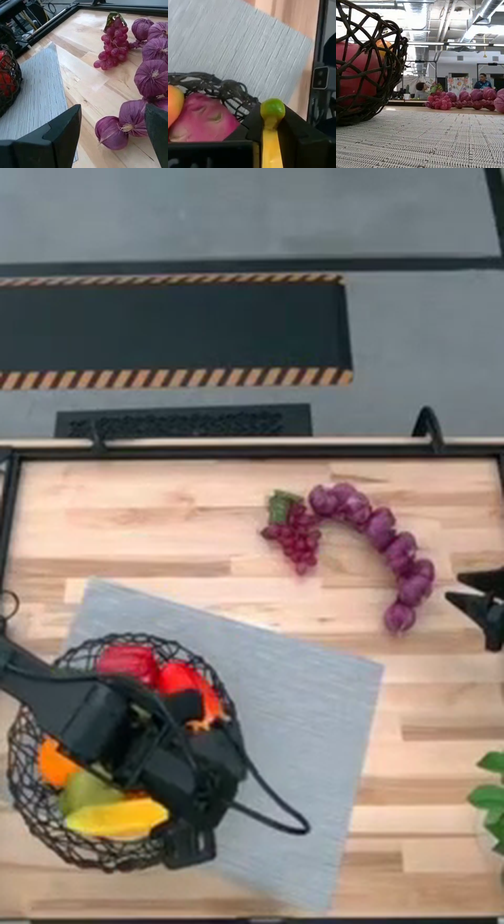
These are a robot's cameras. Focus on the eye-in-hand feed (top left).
end effector to the purple onions at pixel (156, 76) axial ... 3 inches.
